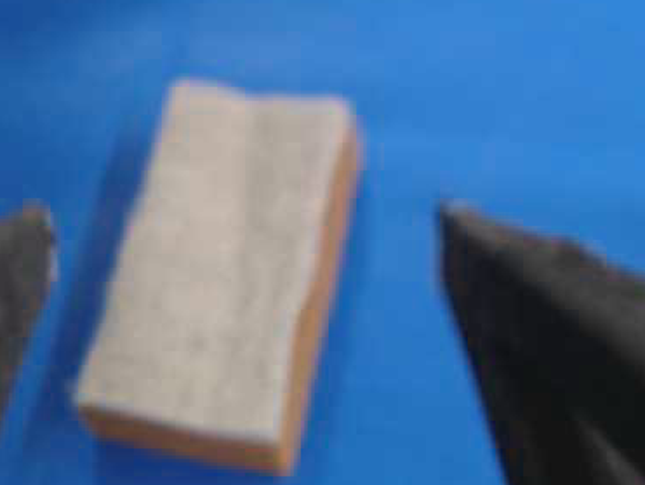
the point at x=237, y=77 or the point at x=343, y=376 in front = point at x=343, y=376
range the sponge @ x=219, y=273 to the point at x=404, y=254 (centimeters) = 6.5
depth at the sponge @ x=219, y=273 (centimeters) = 27.9
